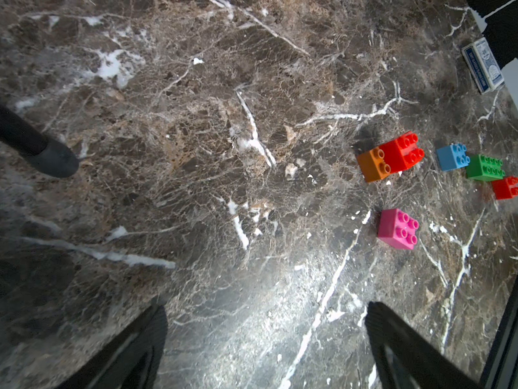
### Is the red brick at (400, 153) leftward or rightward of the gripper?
Hmm, right.

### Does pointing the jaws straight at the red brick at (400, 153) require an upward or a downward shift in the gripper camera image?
Move up in the image.

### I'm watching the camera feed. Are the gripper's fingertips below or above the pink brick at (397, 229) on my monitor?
The gripper's fingertips appear below the pink brick at (397, 229) in the image.

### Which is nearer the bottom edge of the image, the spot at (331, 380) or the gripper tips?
The spot at (331, 380) is nearer the bottom of the image than the gripper tips.

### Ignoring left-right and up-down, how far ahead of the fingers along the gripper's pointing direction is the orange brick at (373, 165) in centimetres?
Roughly 15.7 cm ahead of the tips.

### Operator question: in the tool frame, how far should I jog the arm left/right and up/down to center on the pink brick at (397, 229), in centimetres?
Move 14.1 cm to the right and 5.1 cm down.

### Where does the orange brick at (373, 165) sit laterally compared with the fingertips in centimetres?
About 11.9 cm to the right.

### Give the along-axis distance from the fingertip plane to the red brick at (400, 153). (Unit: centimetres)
I'd say 15.2 cm.

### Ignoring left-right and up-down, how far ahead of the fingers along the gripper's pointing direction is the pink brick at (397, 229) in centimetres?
12.4 cm from the fingertips.

